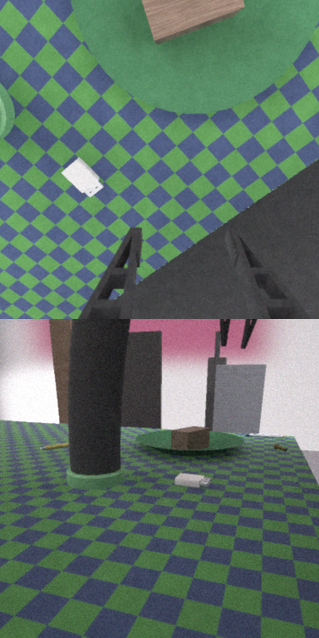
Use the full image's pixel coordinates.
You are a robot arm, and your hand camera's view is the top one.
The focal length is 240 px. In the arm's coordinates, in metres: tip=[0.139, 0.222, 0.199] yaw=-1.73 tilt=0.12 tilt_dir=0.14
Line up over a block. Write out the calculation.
Block: pixel (186, 16)
Where the gripper would land: (176, 128)
Gap right in the picture ≈ 0.006 m
Gap up in the picture ≈ 0.112 m
Picture right, in the arm's axes = (cos(yaw), sin(yaw)) = (cos(-1.73), sin(-1.73)) = (-0.159, -0.987)
Picture up, in the arm's axes = (-sin(yaw), cos(yaw)) = (0.987, -0.159)
Move = gap right · picture right + gap up · picture up = 0.006 · (-0.159, -0.987) + 0.112 · (0.987, -0.159) = (0.110, -0.024) m
New position = tip + move = (0.139, 0.222) + (0.110, -0.024) = (0.249, 0.198) m
Length of the move = √(0.110² + (-0.024)²) = 0.113 m
Lined up before the move (within 0.02 m)? 0.113 ≥ 0.02, so no
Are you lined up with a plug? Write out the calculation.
Plug: pixel (83, 177)
Where the gripper would land: (176, 128)
Gap right in the picture ≈ -0.119 m
Gap up in the picture ≈ -0.064 m
Picture right, in the arm's axes = (cos(yaw), sin(yaw)) = (cos(-1.73), sin(-1.73)) = (-0.159, -0.987)
Picture up, in the arm's axes = (-sin(yaw), cos(yaw)) = (0.987, -0.159)
Move = gap right · picture right + gap up · picture up = -0.119 · (-0.159, -0.987) + (-0.064) · (0.987, -0.159) = (-0.044, 0.128) m
New position = tip + move = (0.139, 0.222) + (-0.044, 0.128) = (0.095, 0.350) m
Length of the move = √((-0.044)² + 0.128²) = 0.135 m
Lined up (within 0.02 m)? 0.135 ≥ 0.02, so no
